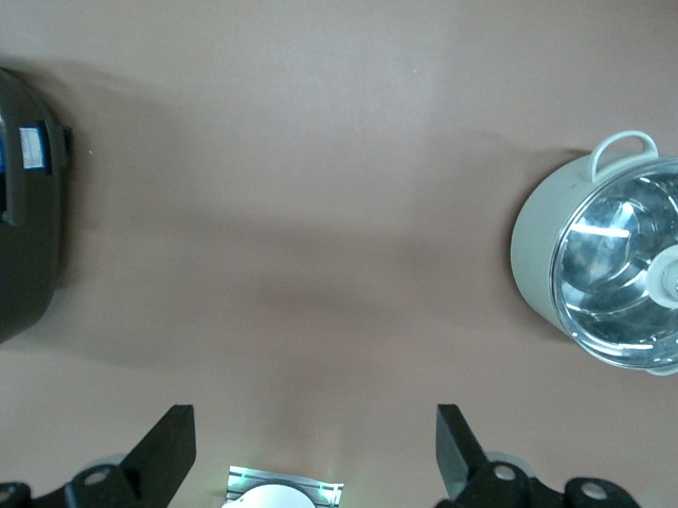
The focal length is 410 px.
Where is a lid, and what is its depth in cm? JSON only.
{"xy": [616, 259], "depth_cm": 55.1}
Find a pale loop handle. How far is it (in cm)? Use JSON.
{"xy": [594, 174], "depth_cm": 44.2}
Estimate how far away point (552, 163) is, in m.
0.555
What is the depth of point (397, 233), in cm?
58.0
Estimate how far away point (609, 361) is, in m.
0.474
